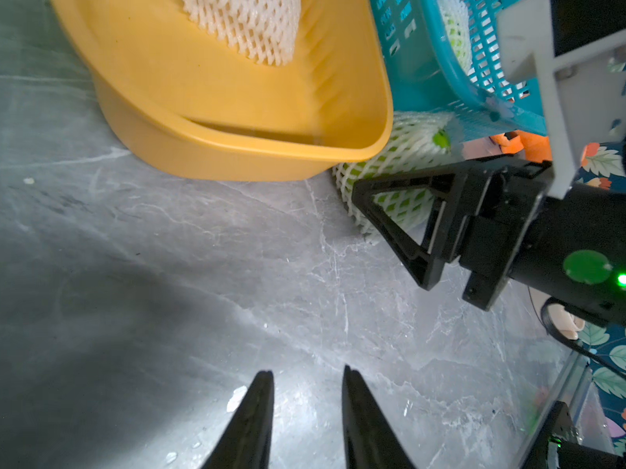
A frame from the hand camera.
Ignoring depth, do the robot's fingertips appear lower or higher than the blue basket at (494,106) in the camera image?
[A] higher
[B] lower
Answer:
B
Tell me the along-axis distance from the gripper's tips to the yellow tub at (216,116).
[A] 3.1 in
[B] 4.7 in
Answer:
B
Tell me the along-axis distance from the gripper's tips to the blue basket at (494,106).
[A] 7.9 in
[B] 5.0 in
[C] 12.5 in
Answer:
B
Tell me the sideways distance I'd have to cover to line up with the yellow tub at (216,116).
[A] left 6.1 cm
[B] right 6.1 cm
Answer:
A
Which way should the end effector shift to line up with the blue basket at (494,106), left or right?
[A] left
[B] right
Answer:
B
